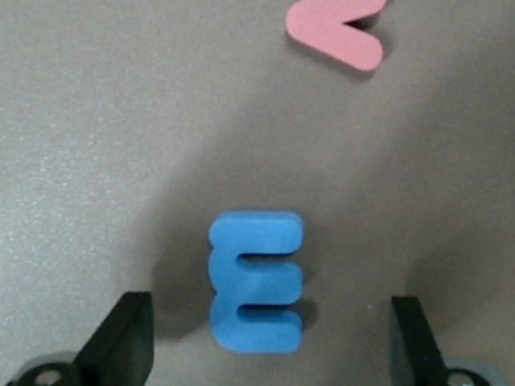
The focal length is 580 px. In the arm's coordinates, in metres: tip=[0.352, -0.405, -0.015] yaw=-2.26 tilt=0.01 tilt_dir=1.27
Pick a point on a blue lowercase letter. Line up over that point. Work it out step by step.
Blue lowercase letter: pixel (257, 283)
Going straight down, the gripper lands at: (269, 337)
Gap right in the image ≈ -0.002 m
Gap up in the image ≈ 0.021 m
Image right, in the arm's axes = (cos(yaw), sin(yaw)) = (cos(-2.26), sin(-2.26)) = (-0.636, -0.772)
Image up, in the arm's axes = (-sin(yaw), cos(yaw)) = (0.772, -0.636)
Move = gap right · image right + gap up · image up = -0.002 · (-0.636, -0.772) + 0.021 · (0.772, -0.636) = (0.017, -0.012) m
Goal = tip + move = (0.352, -0.405) + (0.017, -0.012) = (0.369, -0.417) m
Length of the move = √(0.017² + (-0.012)²) = 0.021 m
Lined up before moving (within 0.02 m)? 0.021 ≥ 0.02, so no
